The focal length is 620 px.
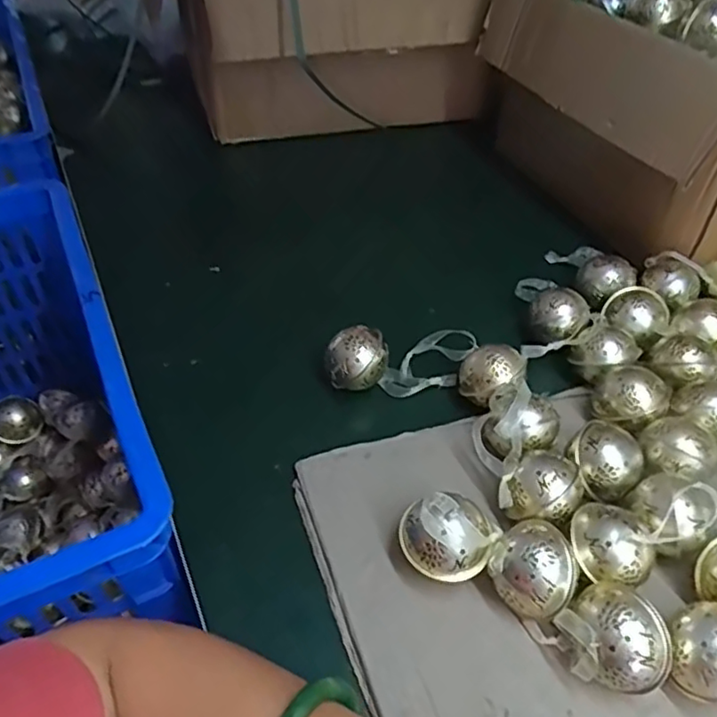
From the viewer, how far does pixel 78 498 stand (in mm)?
759

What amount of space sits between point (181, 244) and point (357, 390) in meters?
0.468

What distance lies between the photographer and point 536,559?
1.256ft

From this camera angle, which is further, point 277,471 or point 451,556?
point 277,471

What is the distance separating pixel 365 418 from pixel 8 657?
1.023ft

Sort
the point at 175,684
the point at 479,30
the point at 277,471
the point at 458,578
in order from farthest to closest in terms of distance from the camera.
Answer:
the point at 479,30
the point at 277,471
the point at 458,578
the point at 175,684

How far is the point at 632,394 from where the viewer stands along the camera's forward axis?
0.493 m

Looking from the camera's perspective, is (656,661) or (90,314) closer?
(656,661)

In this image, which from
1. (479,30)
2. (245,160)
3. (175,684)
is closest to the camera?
(175,684)

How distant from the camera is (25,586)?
0.354 metres

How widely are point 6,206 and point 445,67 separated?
0.585m

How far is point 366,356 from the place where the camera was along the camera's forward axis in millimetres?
517

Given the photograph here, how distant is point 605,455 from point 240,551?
0.267 metres

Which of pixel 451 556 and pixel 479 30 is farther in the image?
pixel 479 30

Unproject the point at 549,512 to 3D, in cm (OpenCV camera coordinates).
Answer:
(13.0, 10.5, 42.3)

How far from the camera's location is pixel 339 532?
45.2cm

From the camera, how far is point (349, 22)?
76.9 cm

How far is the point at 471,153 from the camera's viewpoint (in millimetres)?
934

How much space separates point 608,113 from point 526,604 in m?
0.478

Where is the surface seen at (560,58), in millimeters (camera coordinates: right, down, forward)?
(213, -315, 652)

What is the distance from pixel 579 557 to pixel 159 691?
265mm

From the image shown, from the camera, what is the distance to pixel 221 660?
336mm

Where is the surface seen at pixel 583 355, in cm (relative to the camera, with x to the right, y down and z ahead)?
(19.9, -0.3, 54.9)
